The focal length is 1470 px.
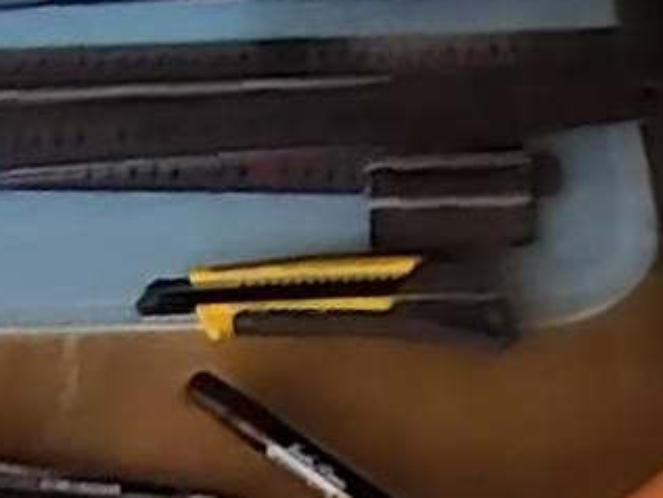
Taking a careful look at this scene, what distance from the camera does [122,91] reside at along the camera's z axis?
0.693 m

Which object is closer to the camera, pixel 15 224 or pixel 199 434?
pixel 199 434

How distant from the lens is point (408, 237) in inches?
24.49

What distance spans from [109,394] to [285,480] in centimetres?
8.8

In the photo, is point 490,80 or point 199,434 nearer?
point 199,434

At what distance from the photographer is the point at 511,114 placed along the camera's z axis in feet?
2.202

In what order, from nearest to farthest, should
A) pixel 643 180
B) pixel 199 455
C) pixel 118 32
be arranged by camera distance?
pixel 199 455, pixel 643 180, pixel 118 32

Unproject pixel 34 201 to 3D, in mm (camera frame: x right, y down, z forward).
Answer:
(-132, -21, 654)

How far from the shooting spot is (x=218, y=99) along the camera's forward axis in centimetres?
68.4

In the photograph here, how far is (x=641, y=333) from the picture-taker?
60.6 cm

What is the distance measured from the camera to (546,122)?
0.667m

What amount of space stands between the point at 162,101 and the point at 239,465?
20.0 cm

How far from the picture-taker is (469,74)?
27.31 inches

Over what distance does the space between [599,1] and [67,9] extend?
262mm

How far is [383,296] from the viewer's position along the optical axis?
592 mm

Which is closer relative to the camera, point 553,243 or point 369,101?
point 553,243

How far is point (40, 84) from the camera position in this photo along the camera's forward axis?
702mm

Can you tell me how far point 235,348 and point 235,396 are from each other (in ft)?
0.087

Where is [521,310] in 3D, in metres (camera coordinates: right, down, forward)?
(0.078, 0.025, 0.604)

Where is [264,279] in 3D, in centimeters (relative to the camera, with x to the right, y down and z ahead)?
(-2.7, 1.2, 60.4)

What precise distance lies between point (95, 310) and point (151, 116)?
10.6 centimetres

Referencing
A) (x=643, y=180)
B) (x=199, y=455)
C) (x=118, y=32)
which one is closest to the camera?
(x=199, y=455)

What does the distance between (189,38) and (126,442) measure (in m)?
0.229
